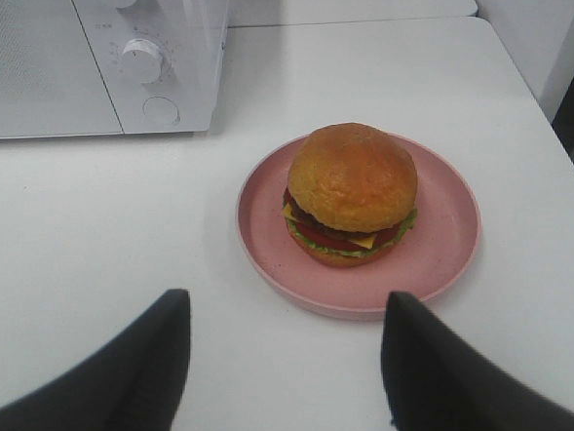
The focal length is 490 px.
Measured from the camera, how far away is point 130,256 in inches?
17.36

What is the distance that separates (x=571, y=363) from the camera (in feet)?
1.15

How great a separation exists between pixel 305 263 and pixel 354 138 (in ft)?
0.37

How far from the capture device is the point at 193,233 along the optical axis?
45.1 centimetres

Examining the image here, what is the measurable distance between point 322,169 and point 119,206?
230 mm

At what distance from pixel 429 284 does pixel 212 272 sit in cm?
18.0

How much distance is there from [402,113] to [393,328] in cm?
44.3

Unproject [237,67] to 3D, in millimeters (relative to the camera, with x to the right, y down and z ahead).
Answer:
(-62, -185, 608)

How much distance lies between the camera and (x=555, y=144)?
0.48 meters

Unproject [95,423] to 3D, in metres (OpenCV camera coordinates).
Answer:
(-0.027, 0.029, 0.069)

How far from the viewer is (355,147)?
1.163 ft

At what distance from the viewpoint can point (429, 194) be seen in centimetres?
44.4

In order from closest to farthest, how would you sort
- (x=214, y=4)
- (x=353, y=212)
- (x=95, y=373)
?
(x=95, y=373) → (x=353, y=212) → (x=214, y=4)

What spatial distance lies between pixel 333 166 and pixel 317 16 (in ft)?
1.32

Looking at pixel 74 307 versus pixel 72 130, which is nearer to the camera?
pixel 74 307

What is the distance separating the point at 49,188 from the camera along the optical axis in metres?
0.50

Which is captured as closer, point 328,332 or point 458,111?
point 328,332

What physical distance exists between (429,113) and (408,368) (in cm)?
45.8

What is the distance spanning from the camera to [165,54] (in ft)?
1.43

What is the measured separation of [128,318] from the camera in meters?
0.40

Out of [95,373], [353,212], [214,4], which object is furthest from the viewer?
[214,4]

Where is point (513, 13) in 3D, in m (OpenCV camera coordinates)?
(0.270, -0.242, 0.580)

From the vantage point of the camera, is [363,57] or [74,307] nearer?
[74,307]
